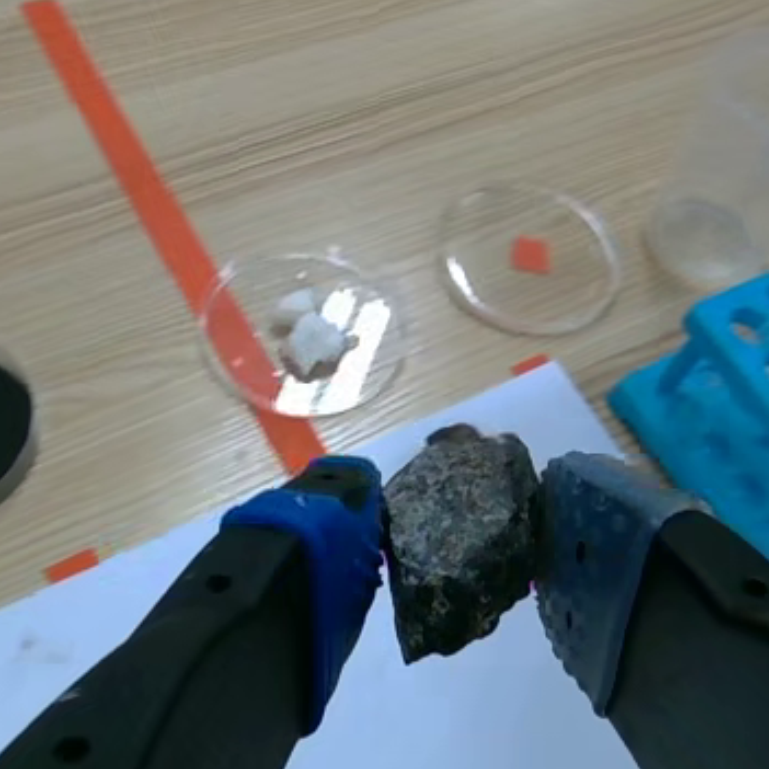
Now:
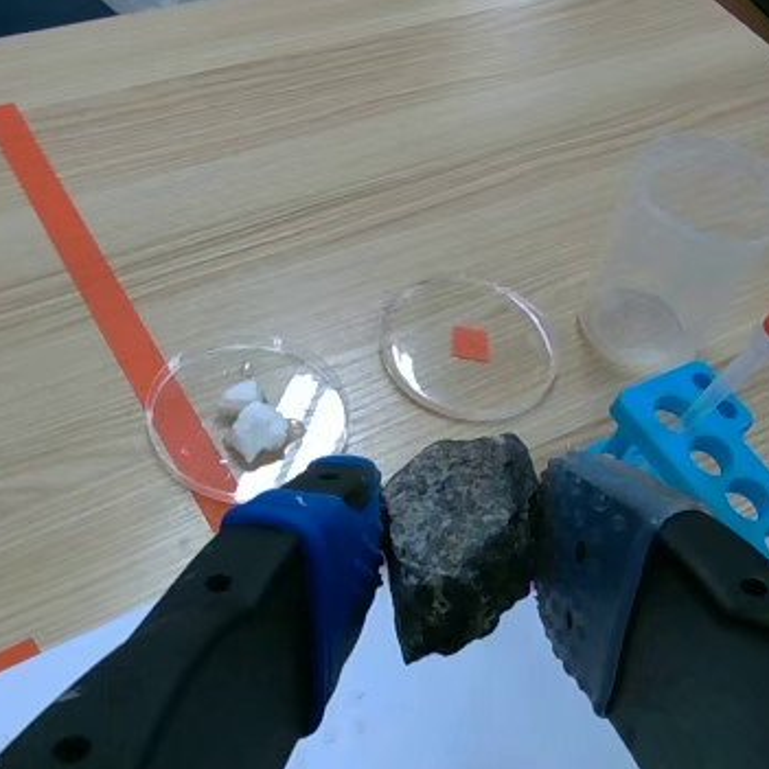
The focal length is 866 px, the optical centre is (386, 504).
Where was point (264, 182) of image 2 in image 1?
[314, 83]
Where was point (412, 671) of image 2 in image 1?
hidden
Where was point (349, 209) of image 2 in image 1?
[403, 111]
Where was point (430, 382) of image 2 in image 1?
[488, 294]
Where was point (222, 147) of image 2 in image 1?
[270, 45]
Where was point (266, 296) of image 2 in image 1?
[319, 203]
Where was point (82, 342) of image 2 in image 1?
[132, 250]
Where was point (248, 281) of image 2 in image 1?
[300, 187]
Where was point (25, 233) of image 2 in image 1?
[70, 135]
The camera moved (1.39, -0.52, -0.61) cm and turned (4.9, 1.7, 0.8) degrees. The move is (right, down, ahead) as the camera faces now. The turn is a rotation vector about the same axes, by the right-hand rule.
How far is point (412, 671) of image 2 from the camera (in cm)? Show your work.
Match in image 1: hidden, so can't triangulate
Depth by eye: about 34.6 cm
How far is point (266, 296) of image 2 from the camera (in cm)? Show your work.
Match in image 1: (319, 203)
Lens distortion: small
Without the rotation = (319, 203) rotated by (-4.9, -1.7, -0.8) degrees = (292, 284)
Parallax in x = 292 - 266 = 26 px
Pixels from centre = 292 - 386 = -94 px
Depth = (focal length * move right - pixels from centre * move ahead) / parallax = (866 * 1.39 - (-94) * (-0.61)) / 26 = (1203.74 - 57.34) / 26 = 1146.4 / 26 = 44.1 cm
